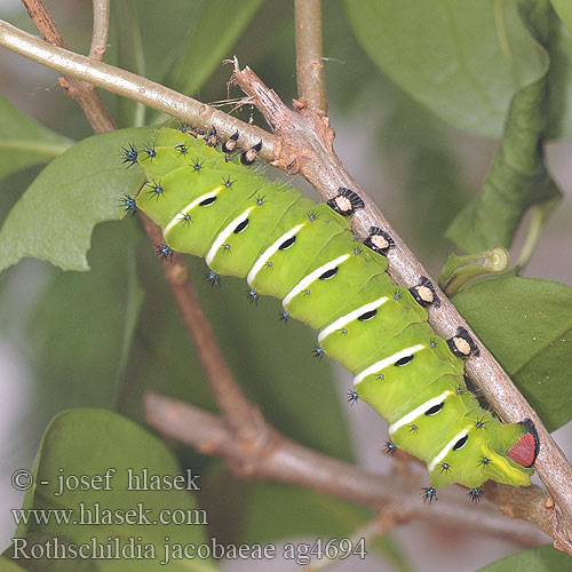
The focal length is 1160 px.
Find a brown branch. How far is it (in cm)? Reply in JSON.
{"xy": [174, 271], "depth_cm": 16.0}
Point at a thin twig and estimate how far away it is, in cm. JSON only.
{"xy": [331, 473], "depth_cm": 18.3}
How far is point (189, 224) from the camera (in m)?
0.143
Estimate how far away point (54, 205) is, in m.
0.144
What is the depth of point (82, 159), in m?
0.143
